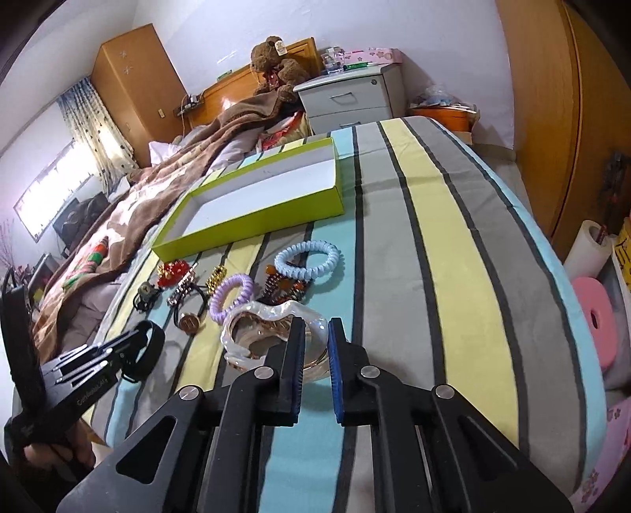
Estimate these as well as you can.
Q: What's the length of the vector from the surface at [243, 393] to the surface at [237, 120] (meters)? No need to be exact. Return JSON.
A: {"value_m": 1.18}
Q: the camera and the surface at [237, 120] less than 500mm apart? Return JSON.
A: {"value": false}
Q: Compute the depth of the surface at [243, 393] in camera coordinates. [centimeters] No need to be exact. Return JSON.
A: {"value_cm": 7}
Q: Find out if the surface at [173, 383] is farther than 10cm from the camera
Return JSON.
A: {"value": true}
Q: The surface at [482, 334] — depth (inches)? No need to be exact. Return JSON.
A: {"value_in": 5}
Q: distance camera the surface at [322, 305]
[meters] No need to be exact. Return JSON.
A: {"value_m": 0.18}
